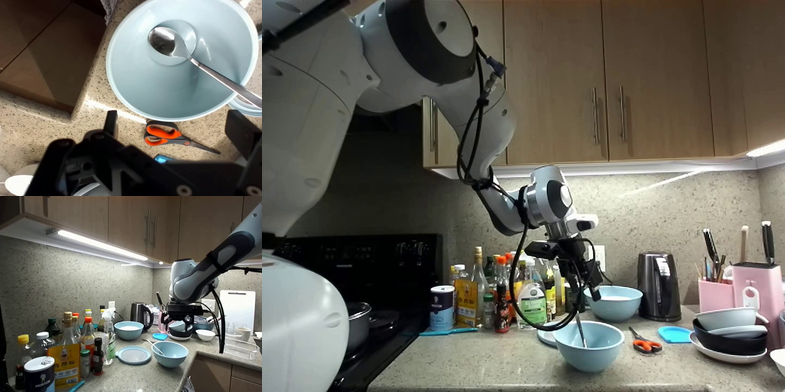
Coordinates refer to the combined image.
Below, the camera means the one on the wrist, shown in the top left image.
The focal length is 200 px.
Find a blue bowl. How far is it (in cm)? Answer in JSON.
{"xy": [178, 87], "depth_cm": 34.8}
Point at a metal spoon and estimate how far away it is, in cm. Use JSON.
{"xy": [218, 77], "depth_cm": 27.9}
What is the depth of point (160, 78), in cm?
35.4
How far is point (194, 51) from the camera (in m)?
0.32
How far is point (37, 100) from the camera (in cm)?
45.6
